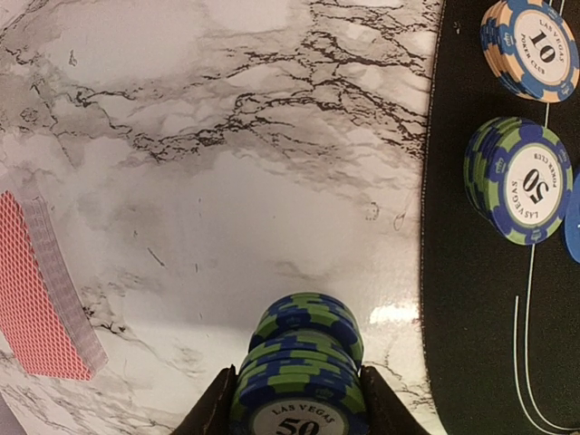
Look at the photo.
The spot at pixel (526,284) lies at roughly 104 millimeters from the camera.
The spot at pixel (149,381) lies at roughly 126 millimeters from the camera.
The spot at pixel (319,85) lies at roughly 93 millimeters from the camera.
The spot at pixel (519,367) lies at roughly 115 millimeters from the camera.
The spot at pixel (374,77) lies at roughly 91 millimeters from the camera.
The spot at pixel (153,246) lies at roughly 109 millimeters from the camera.
